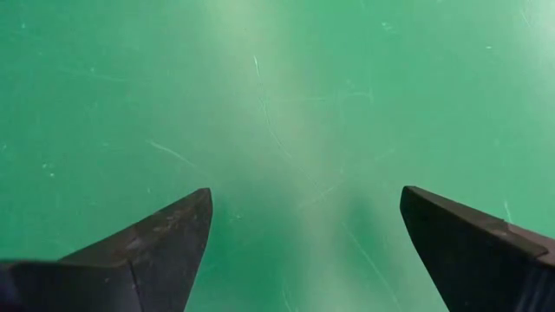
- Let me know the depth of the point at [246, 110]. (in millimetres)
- Approximately 137 millimetres.
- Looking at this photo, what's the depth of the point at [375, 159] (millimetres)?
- Approximately 136 millimetres.
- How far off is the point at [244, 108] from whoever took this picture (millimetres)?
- Approximately 138 millimetres.
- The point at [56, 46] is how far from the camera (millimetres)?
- Approximately 139 millimetres.
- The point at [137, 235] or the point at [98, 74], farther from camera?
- The point at [98, 74].
